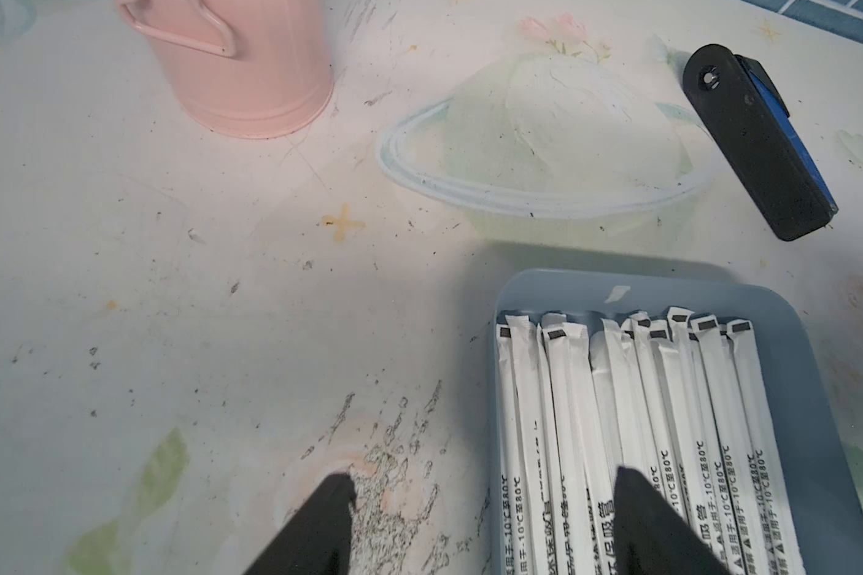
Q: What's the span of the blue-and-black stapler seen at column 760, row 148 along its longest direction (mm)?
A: I'd say 158 millimeters.
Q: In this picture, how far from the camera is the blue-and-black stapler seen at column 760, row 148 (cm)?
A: Maybe 31.6 centimeters.
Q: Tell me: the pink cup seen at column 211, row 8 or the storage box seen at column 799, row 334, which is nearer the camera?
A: The pink cup is closer.
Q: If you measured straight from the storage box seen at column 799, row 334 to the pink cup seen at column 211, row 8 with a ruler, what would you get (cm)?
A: That's roughly 33.5 centimeters.
